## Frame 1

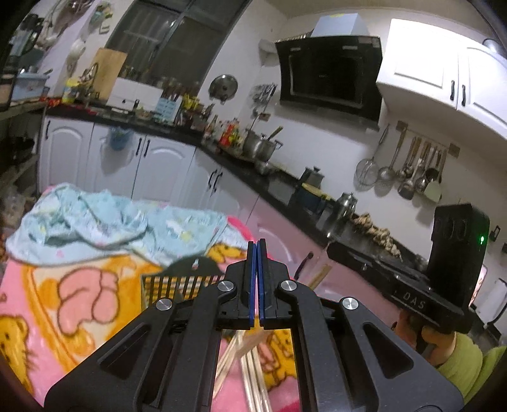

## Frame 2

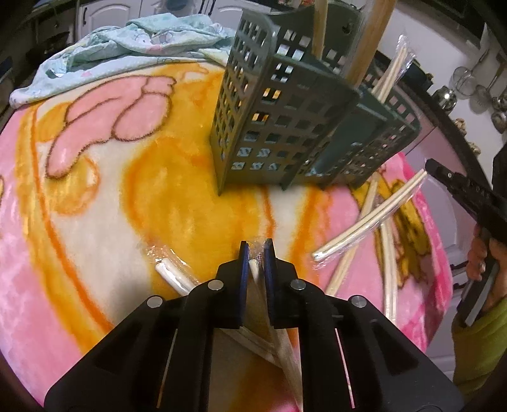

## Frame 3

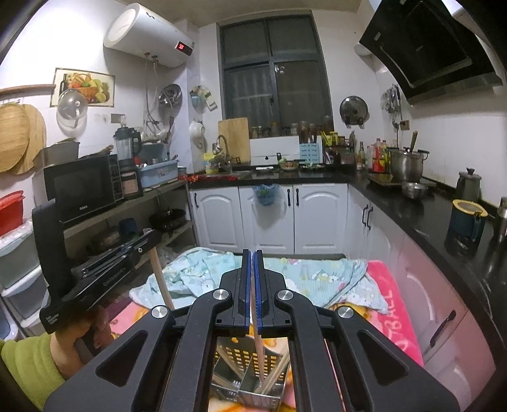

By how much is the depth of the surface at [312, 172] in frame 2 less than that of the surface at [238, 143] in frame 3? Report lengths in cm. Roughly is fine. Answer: 171 cm
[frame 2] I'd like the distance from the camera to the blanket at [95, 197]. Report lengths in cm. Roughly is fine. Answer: roughly 11 cm
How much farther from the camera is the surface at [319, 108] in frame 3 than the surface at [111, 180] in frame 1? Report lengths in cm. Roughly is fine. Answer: 54 cm
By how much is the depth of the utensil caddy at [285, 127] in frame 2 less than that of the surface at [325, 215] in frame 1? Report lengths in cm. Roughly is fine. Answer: 72 cm
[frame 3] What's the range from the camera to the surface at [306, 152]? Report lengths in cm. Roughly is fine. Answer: roughly 177 cm
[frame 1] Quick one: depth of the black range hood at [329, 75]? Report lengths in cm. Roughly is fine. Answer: roughly 103 cm
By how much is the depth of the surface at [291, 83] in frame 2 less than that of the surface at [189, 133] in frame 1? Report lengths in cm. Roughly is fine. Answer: 159 cm
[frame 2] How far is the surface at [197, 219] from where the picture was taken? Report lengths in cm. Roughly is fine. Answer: roughly 13 cm
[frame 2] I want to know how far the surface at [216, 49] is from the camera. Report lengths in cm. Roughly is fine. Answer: roughly 26 cm
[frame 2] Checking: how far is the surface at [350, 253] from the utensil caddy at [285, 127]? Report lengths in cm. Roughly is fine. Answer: roughly 13 cm
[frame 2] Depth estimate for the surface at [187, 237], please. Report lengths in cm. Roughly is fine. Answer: roughly 12 cm
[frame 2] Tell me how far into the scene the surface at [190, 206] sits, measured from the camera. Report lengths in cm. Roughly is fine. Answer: roughly 14 cm
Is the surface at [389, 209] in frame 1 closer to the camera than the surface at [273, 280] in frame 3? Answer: no
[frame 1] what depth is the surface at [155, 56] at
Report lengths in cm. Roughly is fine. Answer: roughly 134 cm
